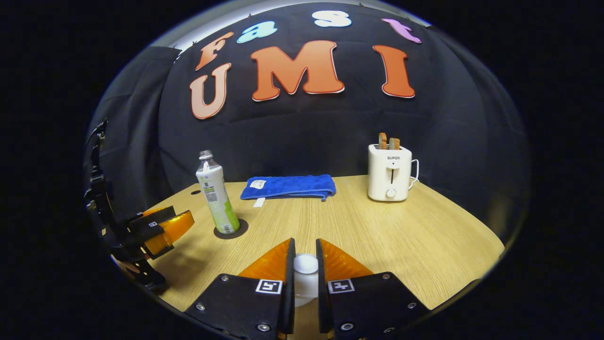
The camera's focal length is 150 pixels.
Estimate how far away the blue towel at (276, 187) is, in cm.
59.5
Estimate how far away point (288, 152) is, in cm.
66.9
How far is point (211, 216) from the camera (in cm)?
39.8
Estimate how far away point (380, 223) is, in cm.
32.3
